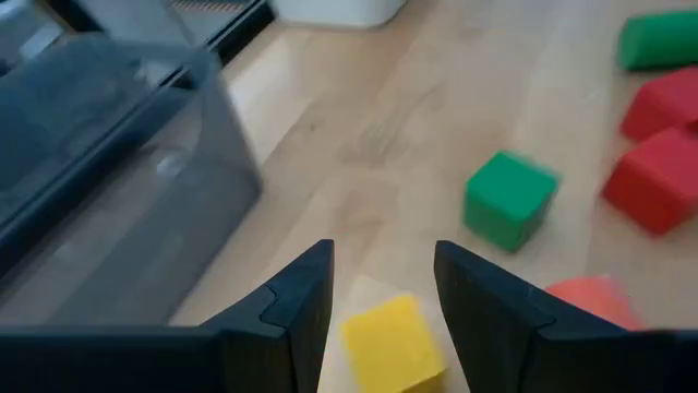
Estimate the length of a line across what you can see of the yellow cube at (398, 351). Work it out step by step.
Real size ≈ 3.0 cm
Opposite edges: (350, 370), (433, 339)
Size in the image = √((433 - 350)² + (370 - 339)²) = 89 px
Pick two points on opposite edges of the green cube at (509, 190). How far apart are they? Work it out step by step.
Real size ≈ 4.0 cm
Opposite edges: (485, 239), (525, 160)
Size in the image = √((525 - 485)² + (239 - 160)²) = 89 px
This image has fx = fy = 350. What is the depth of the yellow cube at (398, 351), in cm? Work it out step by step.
Depth = focal length · real size / size in the image = 350 · 3.0 / 89 = 11.8 cm
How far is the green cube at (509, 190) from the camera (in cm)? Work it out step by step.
Depth = focal length · real size / size in the image = 350 · 4.0 / 89 = 15.7 cm
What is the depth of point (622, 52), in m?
0.218
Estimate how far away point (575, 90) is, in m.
0.219
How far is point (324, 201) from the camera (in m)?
0.205
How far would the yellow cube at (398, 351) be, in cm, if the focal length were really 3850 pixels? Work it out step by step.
Depth = focal length · real size / size in the image = 3850 · 3.0 / 89 = 129.8 cm
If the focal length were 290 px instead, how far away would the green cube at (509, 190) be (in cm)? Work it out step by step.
Depth = focal length · real size / size in the image = 290 · 4.0 / 89 = 13.0 cm
